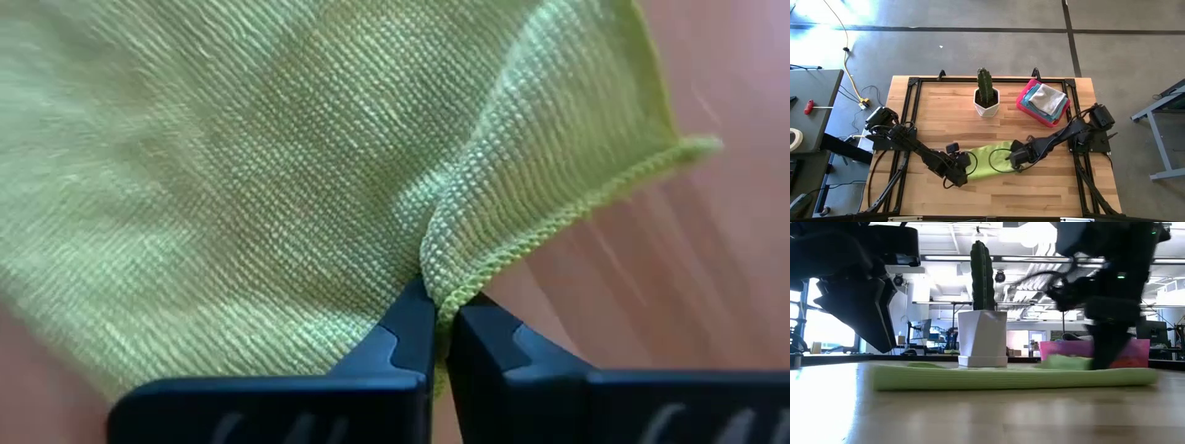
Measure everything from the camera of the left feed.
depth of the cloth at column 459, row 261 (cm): 9.8
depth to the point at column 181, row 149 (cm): 10.4
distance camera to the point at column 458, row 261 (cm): 9.8
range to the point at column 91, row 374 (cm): 10.4
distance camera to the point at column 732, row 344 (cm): 11.5
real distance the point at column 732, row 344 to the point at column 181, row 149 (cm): 16.3
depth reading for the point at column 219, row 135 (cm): 10.4
